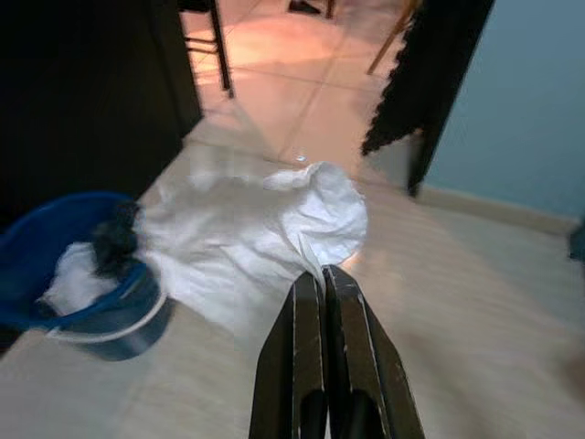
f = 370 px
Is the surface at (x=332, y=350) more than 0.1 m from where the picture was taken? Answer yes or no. no
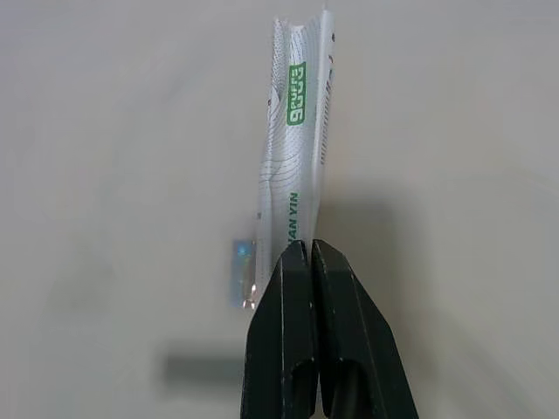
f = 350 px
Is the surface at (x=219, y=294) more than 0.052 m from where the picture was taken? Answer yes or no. yes
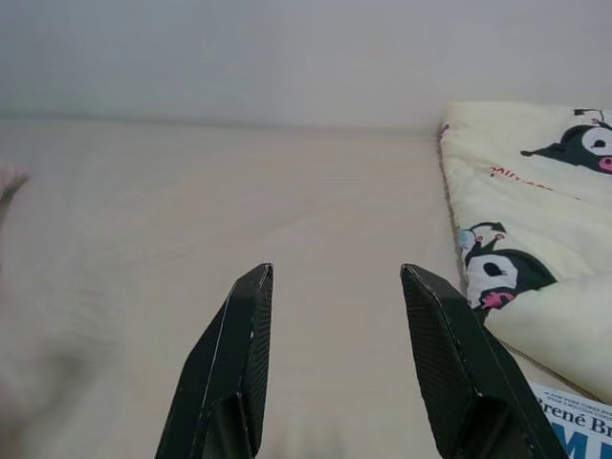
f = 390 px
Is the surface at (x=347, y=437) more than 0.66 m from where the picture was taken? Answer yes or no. no
